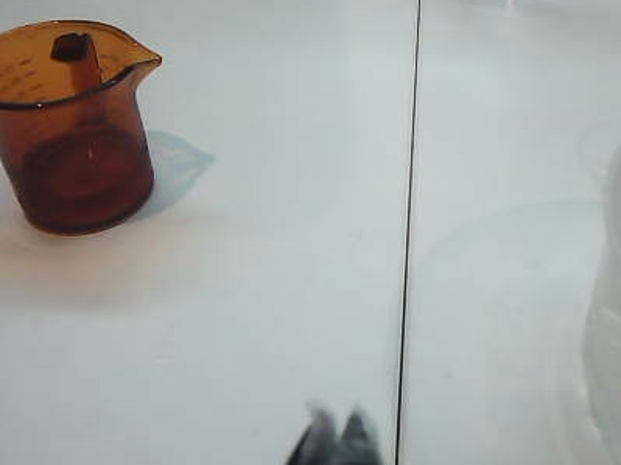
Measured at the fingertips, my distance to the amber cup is 0.185 m.
